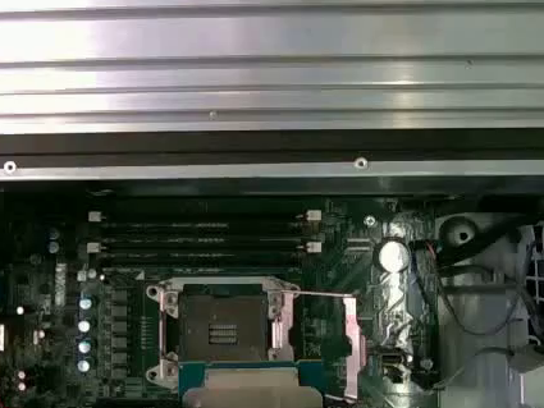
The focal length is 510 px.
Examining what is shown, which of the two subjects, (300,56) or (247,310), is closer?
(247,310)

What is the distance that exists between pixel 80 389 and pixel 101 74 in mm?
227

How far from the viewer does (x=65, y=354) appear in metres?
0.326

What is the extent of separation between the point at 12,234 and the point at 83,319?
0.255 ft

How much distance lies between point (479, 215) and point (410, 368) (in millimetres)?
119

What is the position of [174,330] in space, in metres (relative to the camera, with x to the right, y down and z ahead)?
(-0.065, 0.085, 0.331)

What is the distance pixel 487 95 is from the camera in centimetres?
38.9

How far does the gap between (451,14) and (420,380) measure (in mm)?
263

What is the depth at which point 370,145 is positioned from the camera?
201 mm

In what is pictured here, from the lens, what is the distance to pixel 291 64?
0.382 meters

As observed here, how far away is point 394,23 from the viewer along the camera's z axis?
0.389 m

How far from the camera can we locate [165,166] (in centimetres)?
19.6

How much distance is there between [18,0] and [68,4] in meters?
0.040

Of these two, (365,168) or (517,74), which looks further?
(517,74)

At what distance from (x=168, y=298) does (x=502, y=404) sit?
0.783ft

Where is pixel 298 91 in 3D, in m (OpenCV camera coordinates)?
(0.019, -0.083, 0.380)

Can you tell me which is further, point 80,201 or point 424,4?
point 424,4

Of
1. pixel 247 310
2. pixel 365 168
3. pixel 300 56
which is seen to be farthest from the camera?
pixel 300 56

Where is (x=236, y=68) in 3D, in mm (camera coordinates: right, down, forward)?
(-27, -100, 379)

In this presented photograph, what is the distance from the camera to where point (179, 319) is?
1.089 feet

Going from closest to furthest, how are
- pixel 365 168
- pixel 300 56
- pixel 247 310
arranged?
pixel 365 168
pixel 247 310
pixel 300 56

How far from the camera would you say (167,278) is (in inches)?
13.22

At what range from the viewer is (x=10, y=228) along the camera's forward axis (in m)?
0.333
